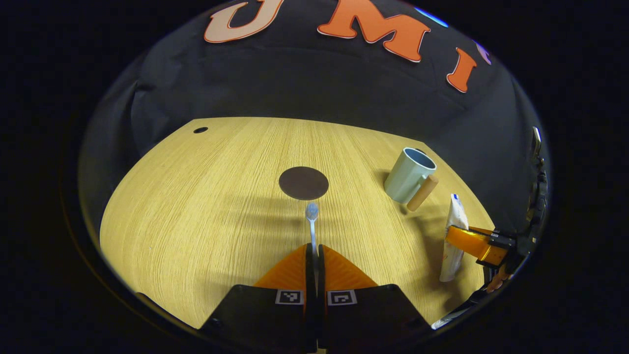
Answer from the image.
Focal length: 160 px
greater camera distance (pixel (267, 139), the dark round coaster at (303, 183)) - pixel (267, 139)
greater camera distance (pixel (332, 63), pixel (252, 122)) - pixel (252, 122)
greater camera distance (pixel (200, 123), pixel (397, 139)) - pixel (397, 139)
